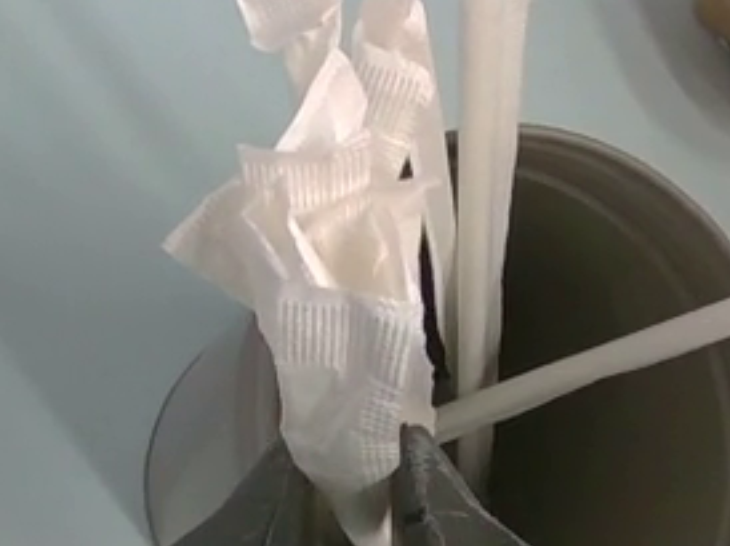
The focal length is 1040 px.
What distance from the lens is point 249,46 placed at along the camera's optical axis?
0.352 m

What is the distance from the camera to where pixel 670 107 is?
402 millimetres

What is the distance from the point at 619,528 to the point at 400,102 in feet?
0.465

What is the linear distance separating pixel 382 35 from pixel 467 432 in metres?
0.142

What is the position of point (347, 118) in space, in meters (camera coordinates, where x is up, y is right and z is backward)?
(0.017, -0.002, -0.116)

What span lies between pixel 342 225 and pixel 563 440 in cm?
16.0

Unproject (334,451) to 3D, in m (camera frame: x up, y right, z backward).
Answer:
(-0.022, -0.004, -0.125)

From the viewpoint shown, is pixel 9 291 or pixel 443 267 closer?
pixel 443 267

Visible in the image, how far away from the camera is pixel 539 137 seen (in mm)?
195

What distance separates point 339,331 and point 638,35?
1.061 feet

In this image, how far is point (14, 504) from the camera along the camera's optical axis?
11.44 inches

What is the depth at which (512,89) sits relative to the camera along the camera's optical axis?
17.7cm

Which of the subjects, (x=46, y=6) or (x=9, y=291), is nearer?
(x=9, y=291)

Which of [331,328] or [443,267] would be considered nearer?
[331,328]

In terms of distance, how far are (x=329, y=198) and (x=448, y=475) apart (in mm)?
37

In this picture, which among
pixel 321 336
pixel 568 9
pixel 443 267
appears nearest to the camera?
pixel 321 336

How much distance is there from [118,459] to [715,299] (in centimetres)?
17.9

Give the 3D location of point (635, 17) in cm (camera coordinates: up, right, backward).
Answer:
(9.9, 10.5, -40.8)

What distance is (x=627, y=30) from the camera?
0.405 meters

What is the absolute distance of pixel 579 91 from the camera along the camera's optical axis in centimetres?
39.0

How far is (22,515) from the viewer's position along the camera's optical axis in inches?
11.44

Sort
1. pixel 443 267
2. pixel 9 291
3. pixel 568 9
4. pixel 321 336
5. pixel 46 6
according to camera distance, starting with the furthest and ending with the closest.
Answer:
pixel 568 9 > pixel 46 6 > pixel 9 291 > pixel 443 267 > pixel 321 336

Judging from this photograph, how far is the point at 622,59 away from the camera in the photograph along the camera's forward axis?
40.1 centimetres
